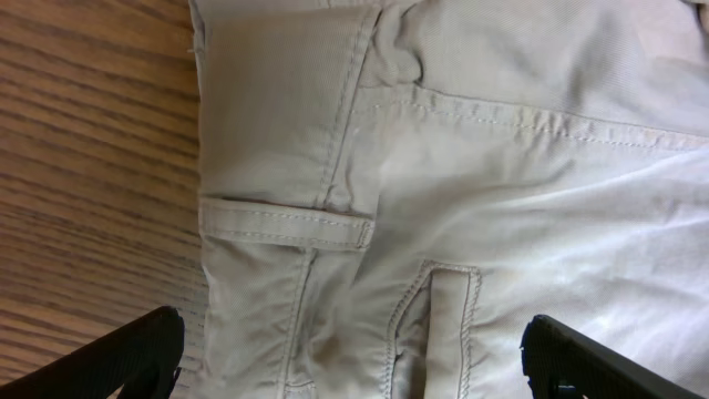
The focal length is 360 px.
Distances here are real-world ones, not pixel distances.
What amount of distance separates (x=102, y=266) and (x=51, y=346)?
45 millimetres

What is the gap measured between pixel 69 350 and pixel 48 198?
0.067 m

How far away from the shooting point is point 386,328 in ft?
0.501

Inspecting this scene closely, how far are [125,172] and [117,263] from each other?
3.8 cm

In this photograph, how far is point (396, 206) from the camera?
0.481 feet

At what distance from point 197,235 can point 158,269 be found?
2.3 cm

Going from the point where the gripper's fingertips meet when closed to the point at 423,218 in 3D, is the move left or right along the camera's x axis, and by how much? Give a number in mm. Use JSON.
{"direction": "right", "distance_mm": 28}

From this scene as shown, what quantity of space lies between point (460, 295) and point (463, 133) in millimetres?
68

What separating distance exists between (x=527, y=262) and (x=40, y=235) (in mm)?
201

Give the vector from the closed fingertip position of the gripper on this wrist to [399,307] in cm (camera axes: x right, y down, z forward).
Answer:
(1.9, 1.1, 5.7)

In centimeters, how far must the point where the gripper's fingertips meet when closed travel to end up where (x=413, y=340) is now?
7.1

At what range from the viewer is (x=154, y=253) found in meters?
0.146

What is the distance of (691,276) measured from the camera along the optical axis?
0.554 ft

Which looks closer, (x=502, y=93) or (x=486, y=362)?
(x=502, y=93)

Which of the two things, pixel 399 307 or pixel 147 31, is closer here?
pixel 147 31

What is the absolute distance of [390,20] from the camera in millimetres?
128

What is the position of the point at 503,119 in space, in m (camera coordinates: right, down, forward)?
(0.057, -0.032, 0.140)

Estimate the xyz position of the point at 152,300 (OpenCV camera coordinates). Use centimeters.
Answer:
(-8.7, 4.2, 15.1)

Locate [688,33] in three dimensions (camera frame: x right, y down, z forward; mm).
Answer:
(131, -66, 141)

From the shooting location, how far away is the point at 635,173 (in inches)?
6.05

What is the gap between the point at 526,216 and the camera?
0.499ft

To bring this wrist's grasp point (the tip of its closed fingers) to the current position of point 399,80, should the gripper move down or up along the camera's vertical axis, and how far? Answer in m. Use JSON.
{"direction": "up", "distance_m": 0.078}

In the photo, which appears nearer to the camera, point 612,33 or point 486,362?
point 612,33

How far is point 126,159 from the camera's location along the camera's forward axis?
13.7 cm

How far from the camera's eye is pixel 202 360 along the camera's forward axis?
0.156 m
